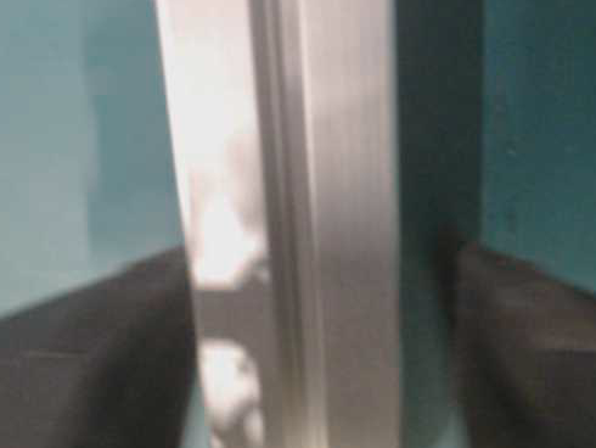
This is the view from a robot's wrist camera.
Checking: how far is point (x=535, y=56) from my camera right now? 15.3 cm
How much distance separates the camera from point (x=538, y=43)? 15.3 cm
Guess how far point (x=18, y=185) is from the lens. 16.4 cm
From this vantage point, how far off is point (x=560, y=113)? 15.7 cm
